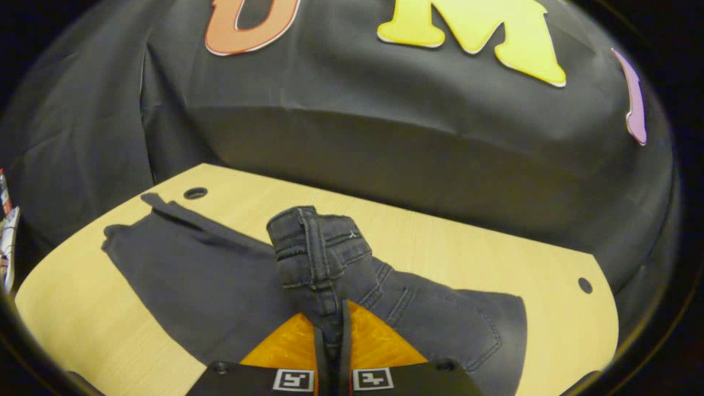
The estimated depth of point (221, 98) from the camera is 0.44 meters.
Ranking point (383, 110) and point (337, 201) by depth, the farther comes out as point (337, 201).
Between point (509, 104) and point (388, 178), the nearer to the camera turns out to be point (509, 104).
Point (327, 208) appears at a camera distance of 0.45 meters.
